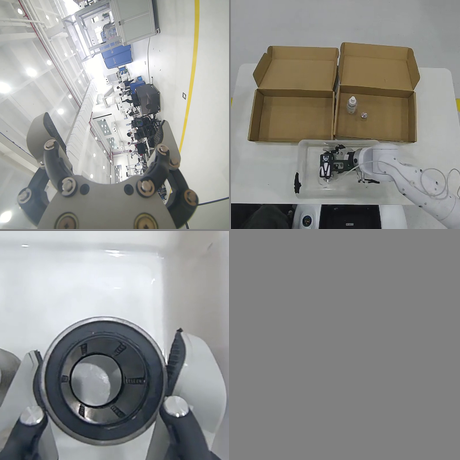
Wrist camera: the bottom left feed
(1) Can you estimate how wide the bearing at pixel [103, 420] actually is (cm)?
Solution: 5.0 cm
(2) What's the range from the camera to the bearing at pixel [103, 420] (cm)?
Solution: 9.7 cm
